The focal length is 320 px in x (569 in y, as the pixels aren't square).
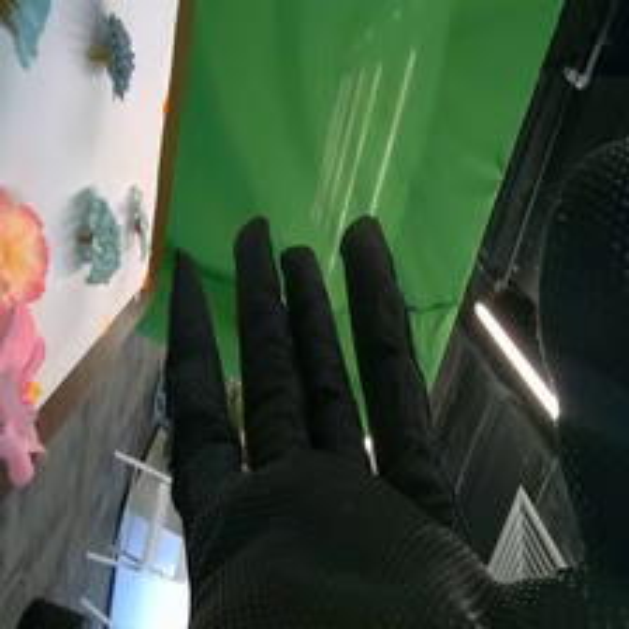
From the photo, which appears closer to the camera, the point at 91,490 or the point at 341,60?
the point at 341,60

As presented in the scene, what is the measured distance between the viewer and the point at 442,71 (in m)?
1.241

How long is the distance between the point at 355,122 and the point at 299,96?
22.8cm

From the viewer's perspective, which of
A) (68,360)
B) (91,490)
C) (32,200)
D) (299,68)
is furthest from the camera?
(91,490)

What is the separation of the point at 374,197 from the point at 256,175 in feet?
1.610

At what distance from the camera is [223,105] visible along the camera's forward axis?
121.3 cm

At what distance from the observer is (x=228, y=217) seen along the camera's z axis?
1318mm

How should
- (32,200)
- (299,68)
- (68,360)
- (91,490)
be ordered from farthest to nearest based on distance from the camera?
(91,490), (299,68), (68,360), (32,200)

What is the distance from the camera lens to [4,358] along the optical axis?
0.679ft

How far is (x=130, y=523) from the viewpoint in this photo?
2764 millimetres

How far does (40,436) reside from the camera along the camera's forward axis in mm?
282

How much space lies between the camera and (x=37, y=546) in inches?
66.61

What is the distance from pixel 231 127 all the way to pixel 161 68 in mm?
914

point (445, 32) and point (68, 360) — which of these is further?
point (445, 32)

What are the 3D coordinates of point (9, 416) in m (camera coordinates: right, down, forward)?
(-0.202, 0.039, 0.207)

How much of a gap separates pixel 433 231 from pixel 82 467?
7.389ft

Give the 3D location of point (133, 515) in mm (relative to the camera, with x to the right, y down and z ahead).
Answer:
(-1622, 1007, 2773)

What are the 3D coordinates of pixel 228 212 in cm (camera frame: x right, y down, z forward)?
(-36.7, -23.3, 131.2)

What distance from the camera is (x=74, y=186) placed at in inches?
10.27

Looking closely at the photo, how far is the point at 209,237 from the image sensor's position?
1.335 meters

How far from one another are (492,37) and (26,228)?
57.17 inches

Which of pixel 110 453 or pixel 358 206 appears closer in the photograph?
pixel 358 206

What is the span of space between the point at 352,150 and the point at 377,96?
149mm
